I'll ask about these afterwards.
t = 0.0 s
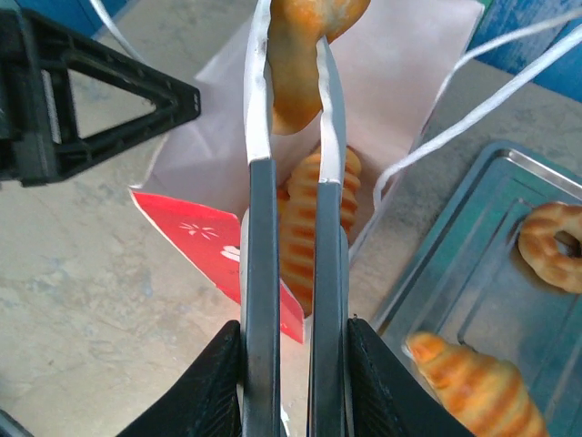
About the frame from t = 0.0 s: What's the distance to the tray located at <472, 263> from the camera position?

41.8cm

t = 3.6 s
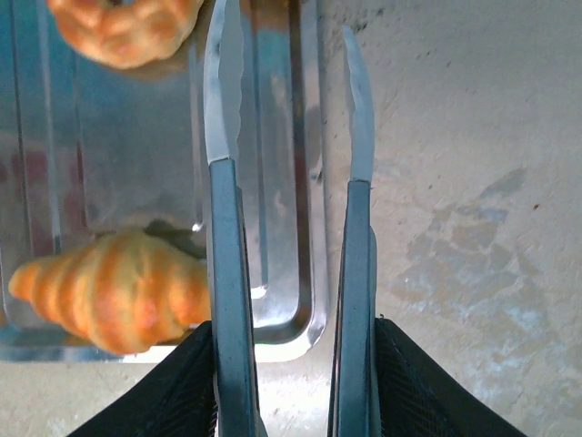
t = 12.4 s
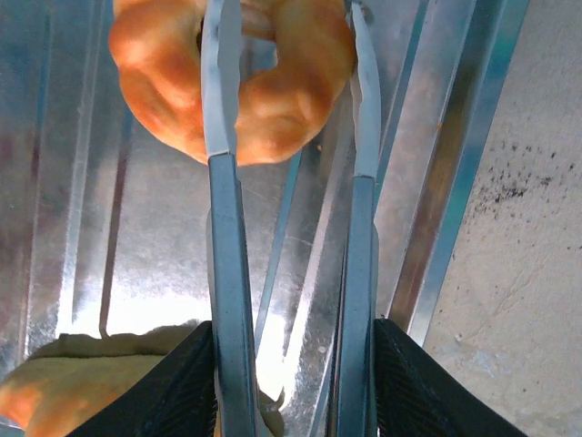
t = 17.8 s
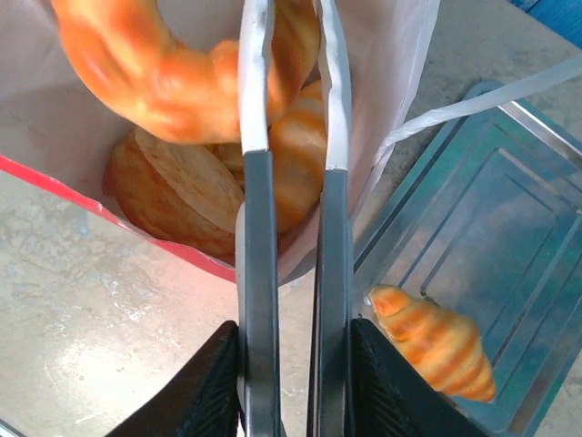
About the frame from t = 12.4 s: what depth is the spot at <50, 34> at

17.2cm

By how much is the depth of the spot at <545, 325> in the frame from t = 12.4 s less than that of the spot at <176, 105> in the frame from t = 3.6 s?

5.0cm

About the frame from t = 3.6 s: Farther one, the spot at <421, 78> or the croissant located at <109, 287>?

the spot at <421, 78>

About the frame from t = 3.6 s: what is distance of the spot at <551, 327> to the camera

23.5cm

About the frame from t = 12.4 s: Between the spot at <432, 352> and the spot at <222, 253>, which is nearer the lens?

the spot at <222, 253>

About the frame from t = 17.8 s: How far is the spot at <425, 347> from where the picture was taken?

32.8cm

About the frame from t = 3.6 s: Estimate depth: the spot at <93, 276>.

20.6cm

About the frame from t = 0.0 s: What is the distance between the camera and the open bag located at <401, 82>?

27.4cm

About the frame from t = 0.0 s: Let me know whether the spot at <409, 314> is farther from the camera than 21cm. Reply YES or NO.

YES

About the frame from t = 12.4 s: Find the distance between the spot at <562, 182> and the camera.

18.4cm

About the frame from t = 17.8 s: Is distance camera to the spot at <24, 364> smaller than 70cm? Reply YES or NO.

YES

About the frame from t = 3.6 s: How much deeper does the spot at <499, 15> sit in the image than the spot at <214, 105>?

12.3cm

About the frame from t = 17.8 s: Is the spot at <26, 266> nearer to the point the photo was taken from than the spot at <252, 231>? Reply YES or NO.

NO

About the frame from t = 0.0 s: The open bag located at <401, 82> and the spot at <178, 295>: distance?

32.3cm

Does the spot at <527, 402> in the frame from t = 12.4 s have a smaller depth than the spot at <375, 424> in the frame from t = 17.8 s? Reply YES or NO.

NO

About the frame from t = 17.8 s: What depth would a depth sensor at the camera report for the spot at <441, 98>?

42.3cm

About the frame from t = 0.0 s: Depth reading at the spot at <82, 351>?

39.3cm

